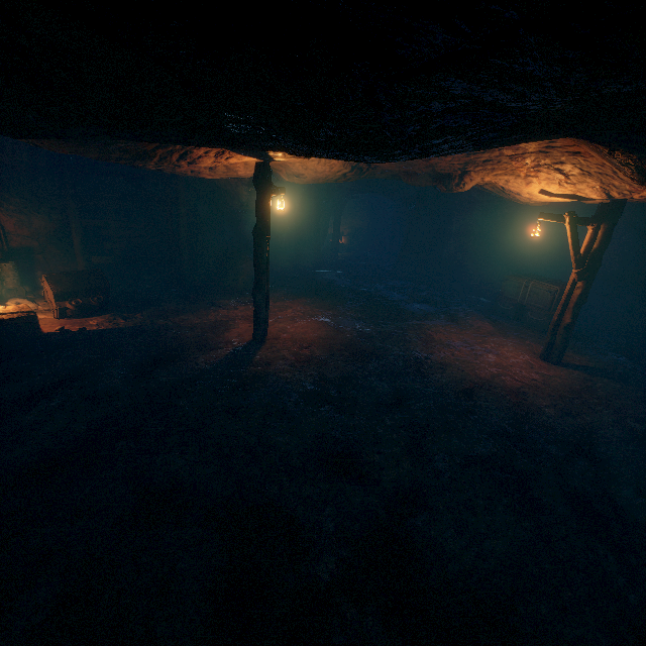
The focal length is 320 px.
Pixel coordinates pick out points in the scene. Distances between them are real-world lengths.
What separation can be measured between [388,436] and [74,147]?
8.28 meters

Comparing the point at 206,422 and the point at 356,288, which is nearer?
the point at 206,422

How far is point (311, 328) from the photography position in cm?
1044

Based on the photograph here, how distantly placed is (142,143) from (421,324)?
944cm

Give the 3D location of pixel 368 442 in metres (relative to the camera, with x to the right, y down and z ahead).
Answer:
(0.84, 2.19, 5.93)

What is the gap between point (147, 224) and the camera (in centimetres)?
1227

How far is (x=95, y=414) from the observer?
593 centimetres

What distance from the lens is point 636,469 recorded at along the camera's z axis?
575 centimetres

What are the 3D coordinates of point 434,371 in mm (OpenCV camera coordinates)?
(2986, 1311, 8648)

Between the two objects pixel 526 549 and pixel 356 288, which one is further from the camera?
pixel 356 288

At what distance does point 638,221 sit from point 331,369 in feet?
42.9

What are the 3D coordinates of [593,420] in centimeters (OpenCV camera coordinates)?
(606, 219, 725)

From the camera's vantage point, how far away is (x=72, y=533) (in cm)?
399

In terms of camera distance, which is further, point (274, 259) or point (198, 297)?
point (274, 259)

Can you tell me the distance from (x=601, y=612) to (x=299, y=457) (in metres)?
4.10

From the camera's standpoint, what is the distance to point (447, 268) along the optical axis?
17.7 meters

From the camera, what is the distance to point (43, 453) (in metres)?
5.03

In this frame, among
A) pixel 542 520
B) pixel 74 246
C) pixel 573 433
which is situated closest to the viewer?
pixel 542 520

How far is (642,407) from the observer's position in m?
7.95

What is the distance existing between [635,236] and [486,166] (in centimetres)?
905

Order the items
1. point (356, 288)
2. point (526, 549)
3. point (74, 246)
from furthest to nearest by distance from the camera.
1. point (356, 288)
2. point (74, 246)
3. point (526, 549)

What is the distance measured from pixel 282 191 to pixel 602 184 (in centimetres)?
761

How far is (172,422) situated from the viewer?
5719 millimetres
